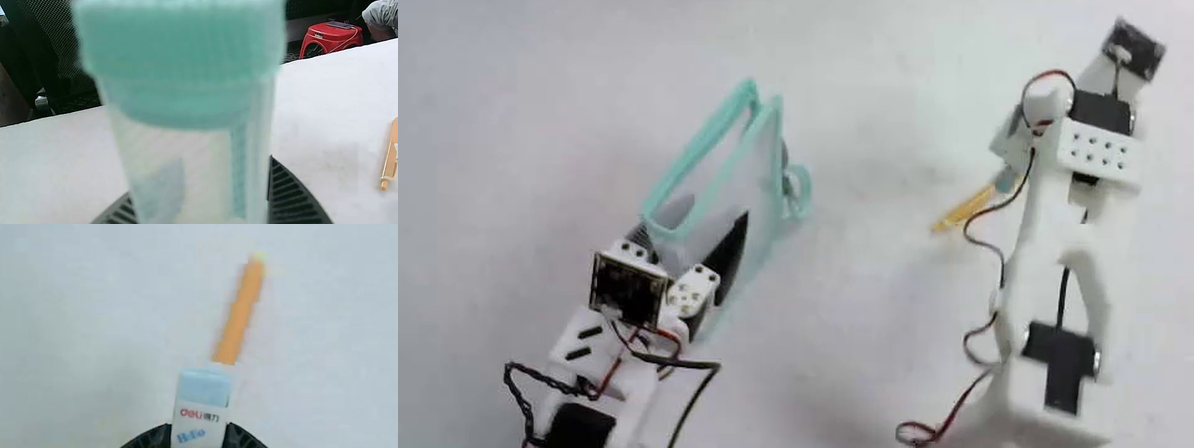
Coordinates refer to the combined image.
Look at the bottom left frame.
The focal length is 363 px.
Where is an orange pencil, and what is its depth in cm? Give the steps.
Position in the image: (238, 307)
Edge pixels: (223, 364), (260, 253)
Size in the image = √((260 - 223)² + (364 - 253)²) = 117 px
Physical size ≈ 6.1 cm
Depth = focal length · physical size / size in the image = 363 · 6.1 / 117 = 18.9 cm
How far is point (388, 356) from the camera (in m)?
0.192
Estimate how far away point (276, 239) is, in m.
0.189
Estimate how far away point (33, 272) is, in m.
0.203
